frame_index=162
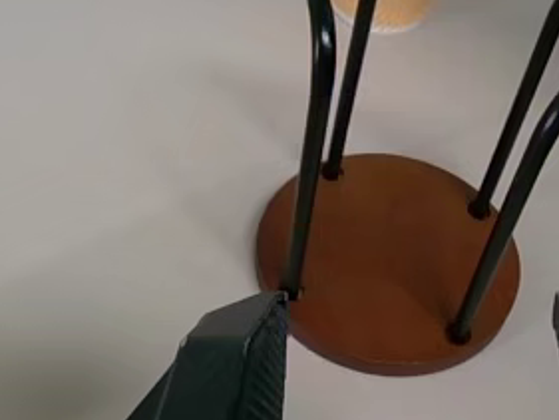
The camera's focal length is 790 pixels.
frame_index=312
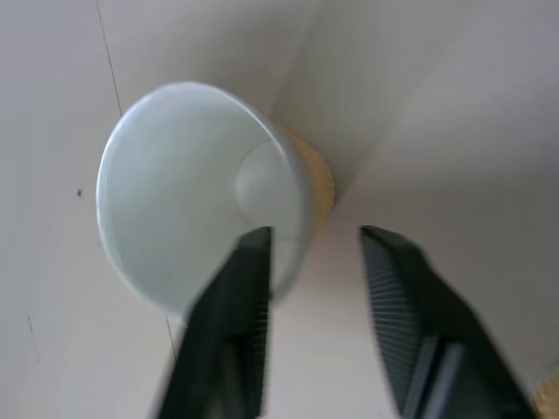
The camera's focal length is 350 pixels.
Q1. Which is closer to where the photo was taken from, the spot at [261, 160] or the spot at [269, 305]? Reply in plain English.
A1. The nearer one is the spot at [269, 305].

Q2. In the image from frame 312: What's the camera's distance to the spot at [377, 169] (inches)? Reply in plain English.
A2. Looks like 6.5 inches.

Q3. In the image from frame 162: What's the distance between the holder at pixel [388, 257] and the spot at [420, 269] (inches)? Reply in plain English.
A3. Roughly 0.5 inches in a straight line.

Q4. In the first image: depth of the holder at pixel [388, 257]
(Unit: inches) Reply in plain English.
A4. It's about 11.9 inches away.

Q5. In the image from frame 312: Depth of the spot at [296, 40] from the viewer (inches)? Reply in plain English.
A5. I'd say 6.9 inches.

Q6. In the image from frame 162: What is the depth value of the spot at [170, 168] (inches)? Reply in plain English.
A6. Roughly 13.3 inches.

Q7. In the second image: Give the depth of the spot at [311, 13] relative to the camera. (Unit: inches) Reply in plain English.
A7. 6.7 inches.

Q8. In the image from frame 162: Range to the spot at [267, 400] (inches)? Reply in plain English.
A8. 3.3 inches, roughly.

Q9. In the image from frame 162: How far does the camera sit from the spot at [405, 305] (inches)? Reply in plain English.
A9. The spot at [405, 305] sits about 11.3 inches away.

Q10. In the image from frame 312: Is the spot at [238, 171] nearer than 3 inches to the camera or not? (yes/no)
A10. no

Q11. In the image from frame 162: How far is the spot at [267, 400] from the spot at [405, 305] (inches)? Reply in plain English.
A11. Just about 8.3 inches.

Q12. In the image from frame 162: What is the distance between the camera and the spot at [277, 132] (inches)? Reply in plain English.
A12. Approximately 13.9 inches.

